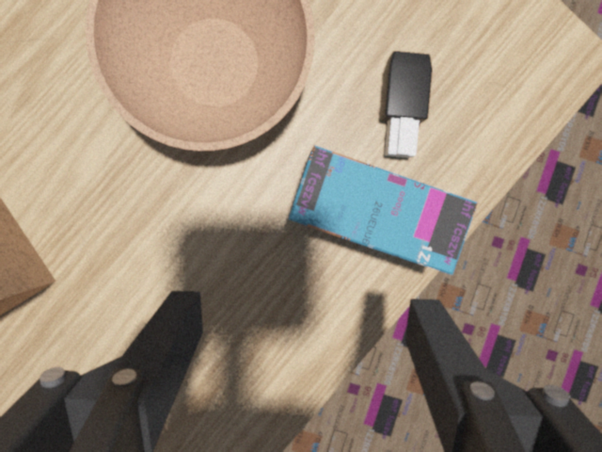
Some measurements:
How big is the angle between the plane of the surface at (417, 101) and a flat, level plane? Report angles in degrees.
0°

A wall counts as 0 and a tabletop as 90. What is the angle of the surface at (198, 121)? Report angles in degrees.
42°

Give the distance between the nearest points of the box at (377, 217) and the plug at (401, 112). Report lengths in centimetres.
1.0 centimeters

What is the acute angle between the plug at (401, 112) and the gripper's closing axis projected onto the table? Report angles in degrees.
87°

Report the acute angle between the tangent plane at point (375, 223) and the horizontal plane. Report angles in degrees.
0°

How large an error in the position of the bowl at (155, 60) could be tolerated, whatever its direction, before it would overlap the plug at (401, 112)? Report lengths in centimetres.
3.6 centimeters

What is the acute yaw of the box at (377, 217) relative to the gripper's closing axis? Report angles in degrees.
17°

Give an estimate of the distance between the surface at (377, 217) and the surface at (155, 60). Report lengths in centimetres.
11.0 centimeters

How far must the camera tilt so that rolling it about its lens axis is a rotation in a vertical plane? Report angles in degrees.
86°

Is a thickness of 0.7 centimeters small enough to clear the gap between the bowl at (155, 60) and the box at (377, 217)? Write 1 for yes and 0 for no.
1

